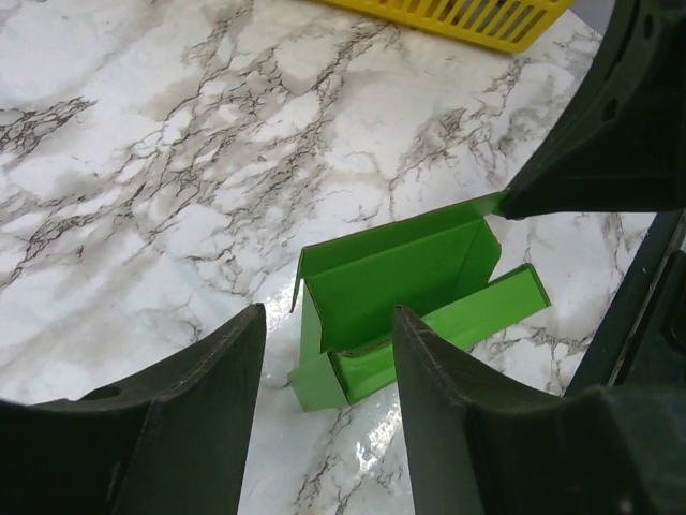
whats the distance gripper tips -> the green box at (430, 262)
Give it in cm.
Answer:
10.4
